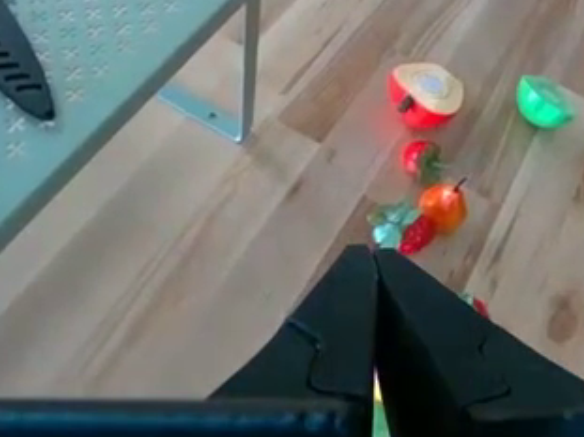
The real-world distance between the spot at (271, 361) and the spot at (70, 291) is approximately 318 mm.
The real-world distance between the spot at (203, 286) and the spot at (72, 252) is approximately 81 mm.
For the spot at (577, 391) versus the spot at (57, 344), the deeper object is the spot at (57, 344).
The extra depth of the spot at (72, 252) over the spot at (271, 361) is 301 mm.
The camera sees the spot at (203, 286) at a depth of 370 mm.
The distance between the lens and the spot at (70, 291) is 357 mm.
